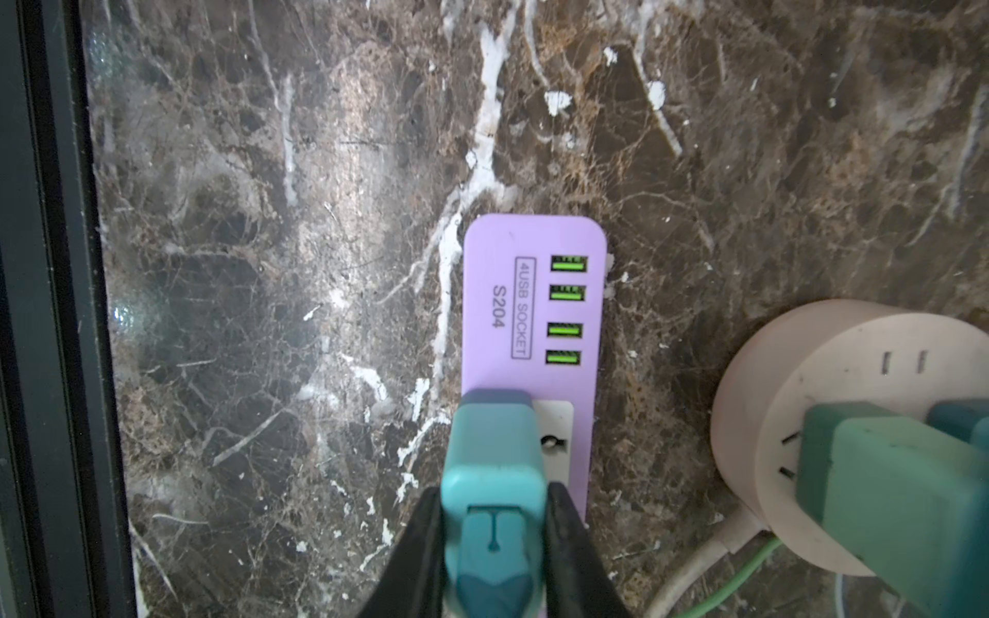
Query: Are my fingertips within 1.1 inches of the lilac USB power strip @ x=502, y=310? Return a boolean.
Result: false
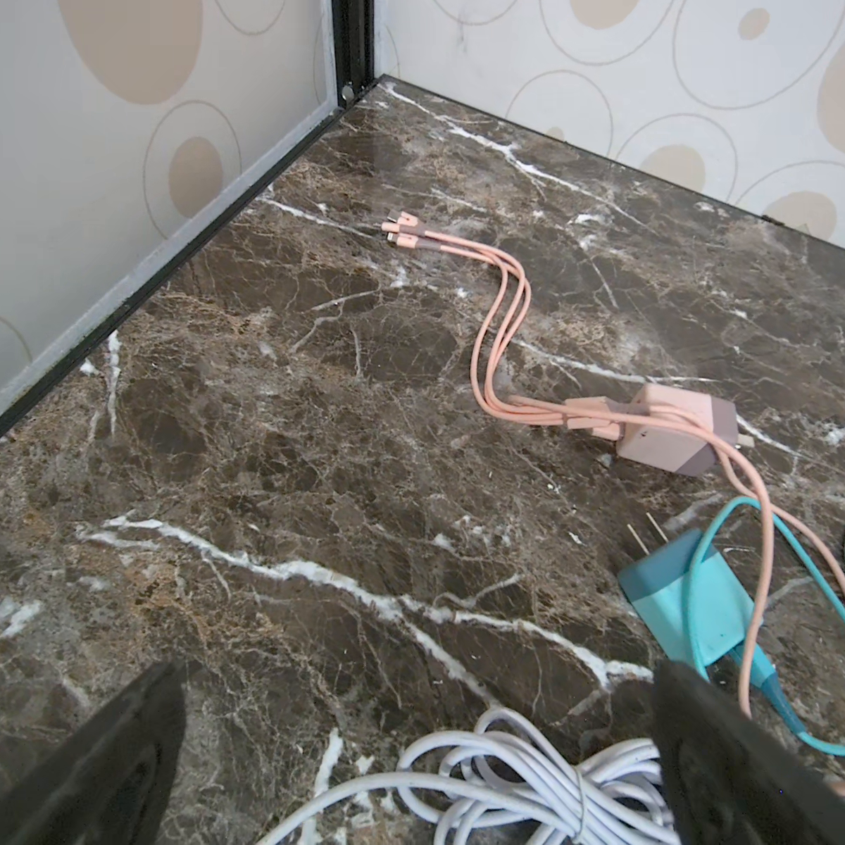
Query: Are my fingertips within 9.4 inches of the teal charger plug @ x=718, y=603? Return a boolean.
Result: true
